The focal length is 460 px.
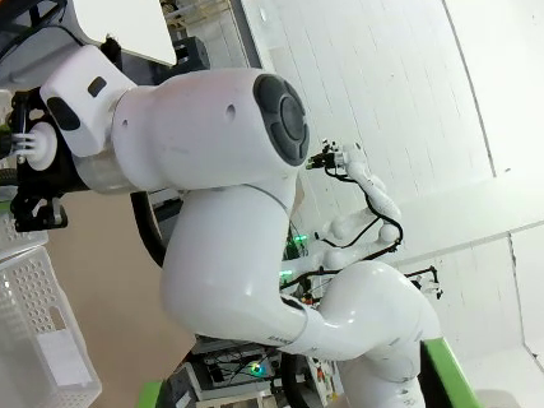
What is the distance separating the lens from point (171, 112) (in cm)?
31.6

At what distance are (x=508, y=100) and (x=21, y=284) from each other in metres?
4.376

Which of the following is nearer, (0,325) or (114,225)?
(0,325)

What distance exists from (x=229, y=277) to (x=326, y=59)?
4171 mm

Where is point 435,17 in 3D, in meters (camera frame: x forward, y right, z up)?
(3.943, 1.518, 1.781)

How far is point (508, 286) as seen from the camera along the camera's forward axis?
419.9cm

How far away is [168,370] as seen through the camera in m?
0.885

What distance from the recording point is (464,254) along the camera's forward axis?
4.258 m

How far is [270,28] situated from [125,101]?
426.1 centimetres

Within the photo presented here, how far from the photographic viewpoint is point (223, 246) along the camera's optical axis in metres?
0.356

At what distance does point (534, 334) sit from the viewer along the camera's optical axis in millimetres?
4199

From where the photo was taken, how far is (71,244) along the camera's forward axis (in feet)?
2.337

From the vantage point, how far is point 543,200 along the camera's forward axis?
13.103 ft

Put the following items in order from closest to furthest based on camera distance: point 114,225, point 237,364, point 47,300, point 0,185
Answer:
point 0,185, point 47,300, point 114,225, point 237,364

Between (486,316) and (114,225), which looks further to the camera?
(486,316)

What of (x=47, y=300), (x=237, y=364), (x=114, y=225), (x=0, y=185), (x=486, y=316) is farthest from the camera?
(x=486, y=316)

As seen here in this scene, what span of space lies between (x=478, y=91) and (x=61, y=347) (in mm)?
4264

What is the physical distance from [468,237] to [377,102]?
157.4cm

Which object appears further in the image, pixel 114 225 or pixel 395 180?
pixel 395 180

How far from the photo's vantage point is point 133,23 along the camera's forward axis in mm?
1194

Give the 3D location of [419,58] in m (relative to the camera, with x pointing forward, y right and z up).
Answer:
(4.047, 1.371, 1.383)

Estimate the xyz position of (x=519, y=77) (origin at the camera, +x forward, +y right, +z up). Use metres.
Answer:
(3.853, 2.328, 1.240)

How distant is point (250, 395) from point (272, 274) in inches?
94.89
